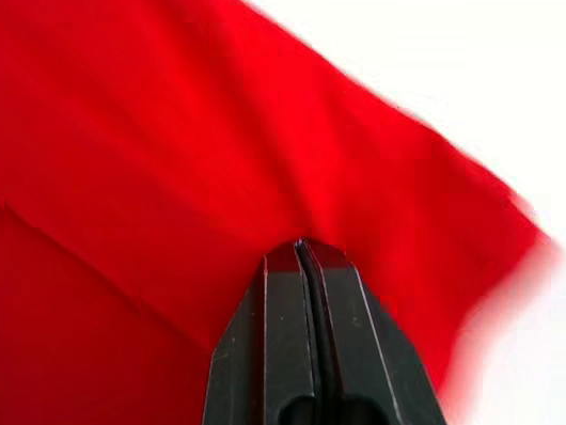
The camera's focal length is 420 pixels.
What's the camera depth reading for the fabric at pixel (x=151, y=146) (cm)? 9.7 cm.
Estimate the camera's range to pixel (x=257, y=142). Give it in cm. 10.0 cm.
i need the depth for pixel (x=305, y=145)
Give it in cm. 10.1 cm.
Give the depth of pixel (x=277, y=52) relative to the camera. Give it in cm. 10.7 cm.
Could you estimate how far pixel (x=235, y=71) is from the camera (cm)? 10.2 cm.
how far between pixel (x=375, y=145) and the fabric at pixel (x=151, y=146)
Give it in cm. 5.4 cm.
